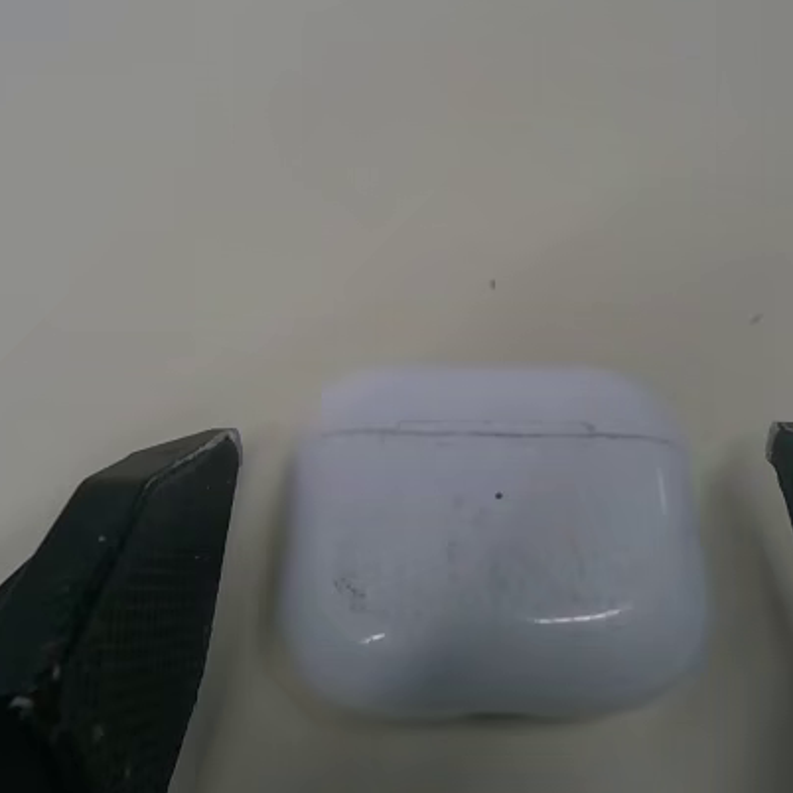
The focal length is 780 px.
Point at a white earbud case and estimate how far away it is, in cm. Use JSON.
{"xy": [490, 539], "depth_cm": 8.4}
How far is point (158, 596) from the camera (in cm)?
7.3
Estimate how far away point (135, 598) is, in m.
0.068
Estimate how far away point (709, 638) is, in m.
0.093
